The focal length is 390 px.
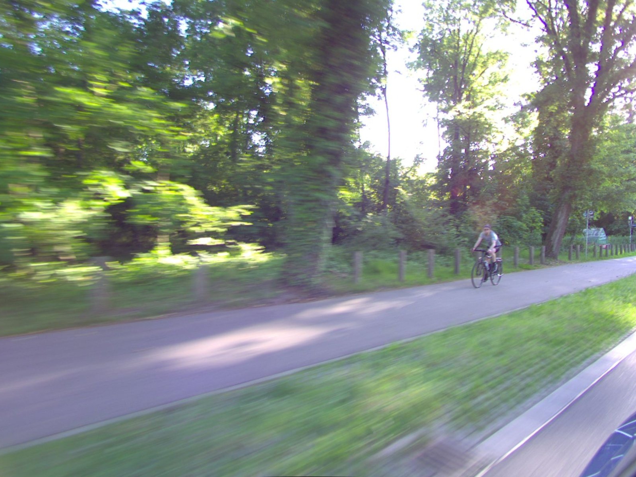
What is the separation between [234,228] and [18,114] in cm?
806

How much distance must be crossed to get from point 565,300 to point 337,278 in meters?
4.92

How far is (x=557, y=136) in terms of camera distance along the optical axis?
29.0 metres

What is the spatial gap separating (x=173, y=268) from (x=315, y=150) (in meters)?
3.71

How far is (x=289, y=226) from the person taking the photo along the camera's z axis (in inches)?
320

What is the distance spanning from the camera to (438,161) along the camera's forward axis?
31194 millimetres

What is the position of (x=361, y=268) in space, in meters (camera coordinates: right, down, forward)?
(1.23, 0.83, 11.31)

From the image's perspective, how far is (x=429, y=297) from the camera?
8631 mm

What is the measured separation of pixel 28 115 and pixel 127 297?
3140mm

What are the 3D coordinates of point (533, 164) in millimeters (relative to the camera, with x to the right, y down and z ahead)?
(16267, -5392, 30089)

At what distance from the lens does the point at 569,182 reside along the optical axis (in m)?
19.5

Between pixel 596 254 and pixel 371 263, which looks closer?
pixel 371 263

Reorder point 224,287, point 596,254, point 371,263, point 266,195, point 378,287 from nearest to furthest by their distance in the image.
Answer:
point 224,287 → point 378,287 → point 371,263 → point 266,195 → point 596,254

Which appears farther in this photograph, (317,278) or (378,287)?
(378,287)

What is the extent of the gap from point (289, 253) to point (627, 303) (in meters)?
7.40

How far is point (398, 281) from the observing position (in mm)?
10281

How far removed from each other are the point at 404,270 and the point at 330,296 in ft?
10.4

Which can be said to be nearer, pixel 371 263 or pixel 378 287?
pixel 378 287

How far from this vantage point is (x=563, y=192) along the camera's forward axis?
19862mm

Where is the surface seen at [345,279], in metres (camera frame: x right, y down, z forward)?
(0.64, 0.93, 9.28)

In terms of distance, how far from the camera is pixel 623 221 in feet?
163

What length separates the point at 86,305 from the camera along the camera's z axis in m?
5.91

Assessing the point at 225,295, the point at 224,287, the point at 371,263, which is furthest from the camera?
the point at 371,263
